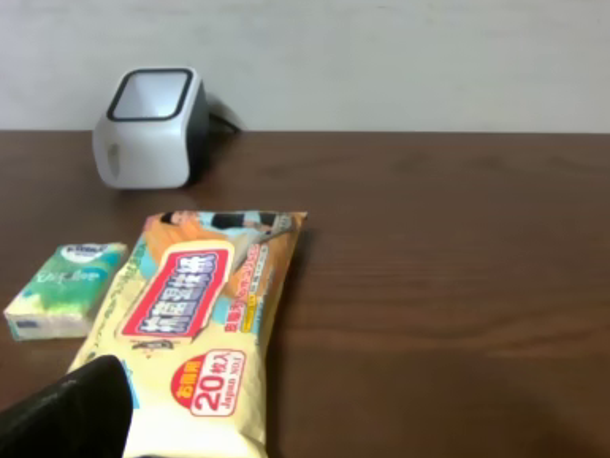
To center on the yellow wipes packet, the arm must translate left.
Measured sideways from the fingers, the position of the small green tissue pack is 20.5 centimetres to the left.
